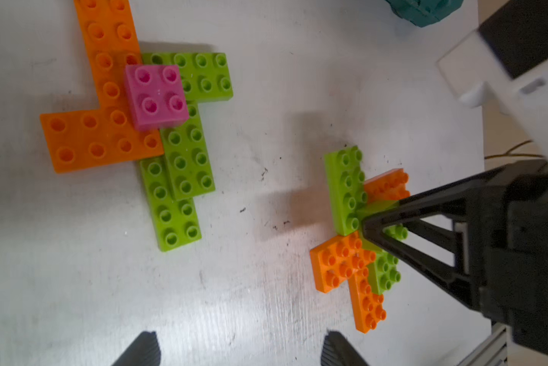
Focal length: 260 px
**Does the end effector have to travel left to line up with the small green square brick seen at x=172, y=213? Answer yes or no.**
yes

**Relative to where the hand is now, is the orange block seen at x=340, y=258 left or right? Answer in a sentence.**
Pretty sure it's right.

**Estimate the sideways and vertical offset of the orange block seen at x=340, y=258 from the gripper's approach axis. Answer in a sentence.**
It's 3.5 inches to the right and 2.3 inches down in the gripper's frame.

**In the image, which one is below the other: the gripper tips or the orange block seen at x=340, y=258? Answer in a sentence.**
The gripper tips appear below the orange block seen at x=340, y=258 in the image.

